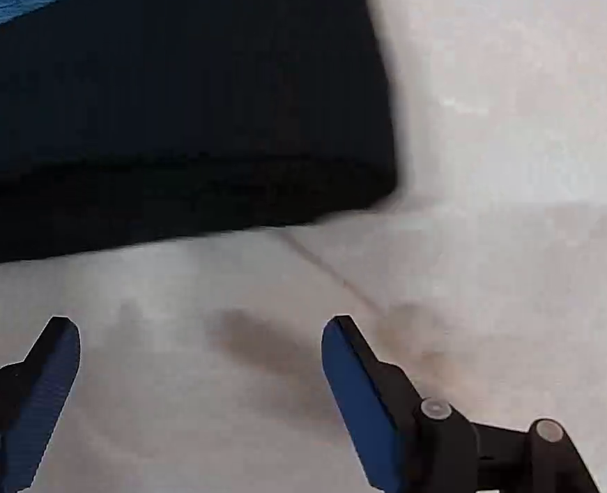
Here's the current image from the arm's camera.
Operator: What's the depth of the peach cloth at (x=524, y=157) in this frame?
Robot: About 16.3 centimetres.
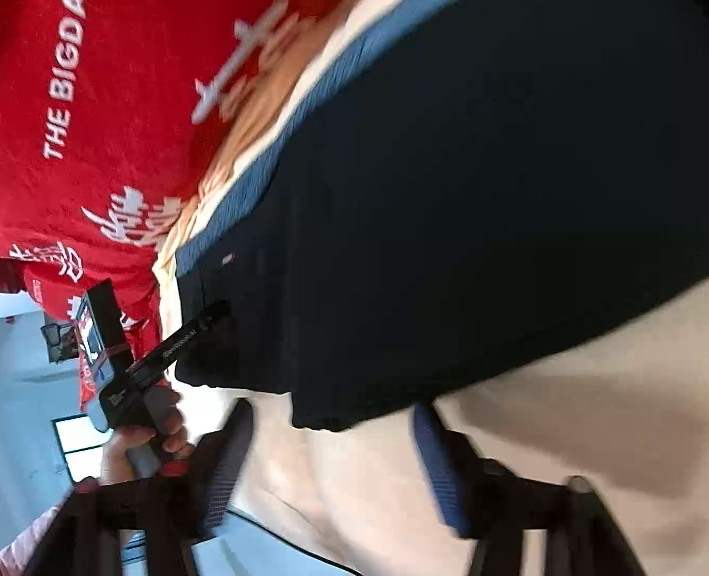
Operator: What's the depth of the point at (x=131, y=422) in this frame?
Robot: About 26.8 centimetres.
